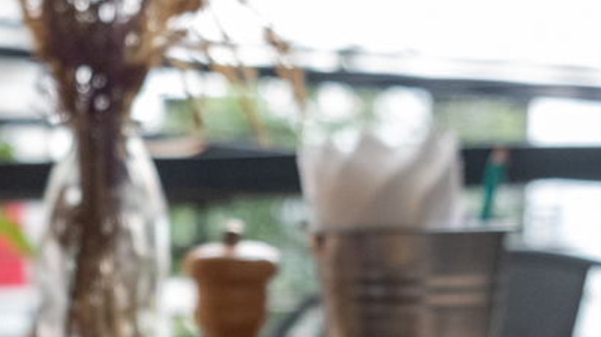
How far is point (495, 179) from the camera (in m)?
0.876
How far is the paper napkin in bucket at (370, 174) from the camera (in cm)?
84.2
